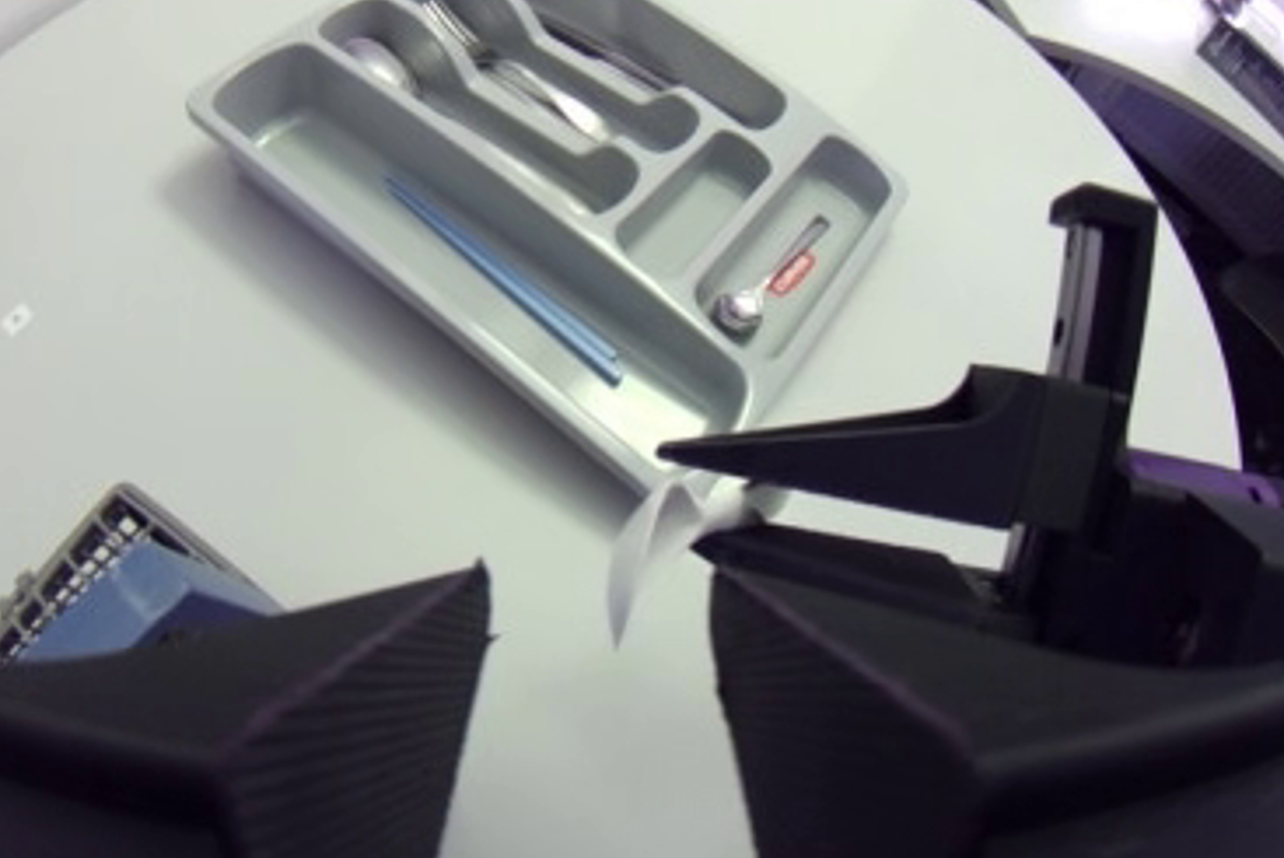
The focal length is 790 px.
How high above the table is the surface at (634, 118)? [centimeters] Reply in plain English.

Measured up from the table, the surface at (634, 118) is at 1.7 centimetres.

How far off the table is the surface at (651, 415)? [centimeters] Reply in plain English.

Relative to the table, the height of the surface at (651, 415) is 0.0 centimetres.

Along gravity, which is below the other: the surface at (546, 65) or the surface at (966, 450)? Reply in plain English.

The one that's lower is the surface at (546, 65).

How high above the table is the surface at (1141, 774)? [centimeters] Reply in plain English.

Relative to the table, the height of the surface at (1141, 774) is 32.5 centimetres.

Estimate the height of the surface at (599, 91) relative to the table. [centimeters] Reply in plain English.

Relative to the table, the height of the surface at (599, 91) is 1.8 centimetres.

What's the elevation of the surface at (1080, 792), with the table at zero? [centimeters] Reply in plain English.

Measured up from the table, the surface at (1080, 792) is at 32.4 centimetres.

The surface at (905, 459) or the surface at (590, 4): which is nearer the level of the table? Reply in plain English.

The one that's lower is the surface at (590, 4).

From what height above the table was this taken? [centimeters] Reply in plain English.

The lens's height over the table is 36.3 centimetres.

